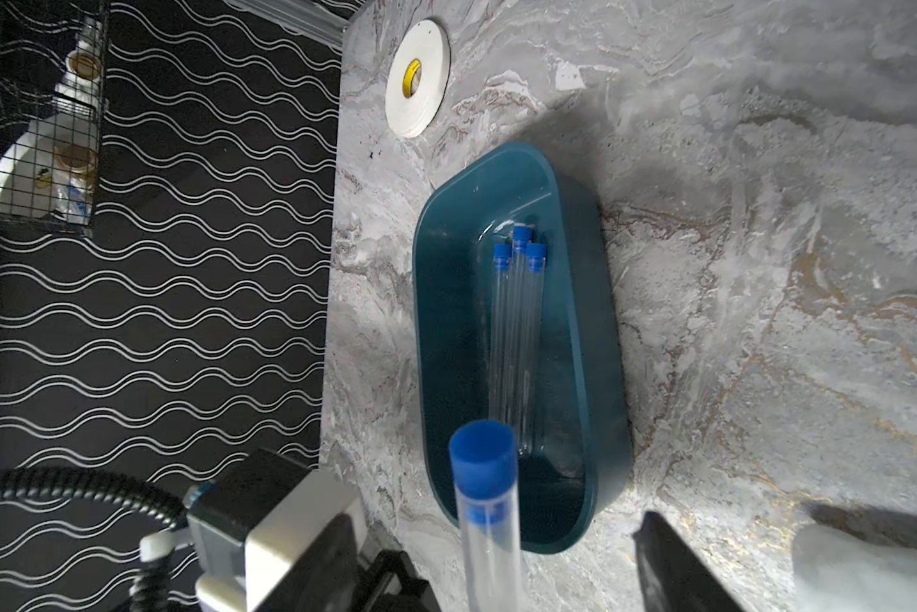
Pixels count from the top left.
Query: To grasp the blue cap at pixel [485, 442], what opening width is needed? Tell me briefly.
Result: roughly 0.6 inches
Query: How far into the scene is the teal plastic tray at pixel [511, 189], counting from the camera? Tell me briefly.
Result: Close to 13.6 inches.
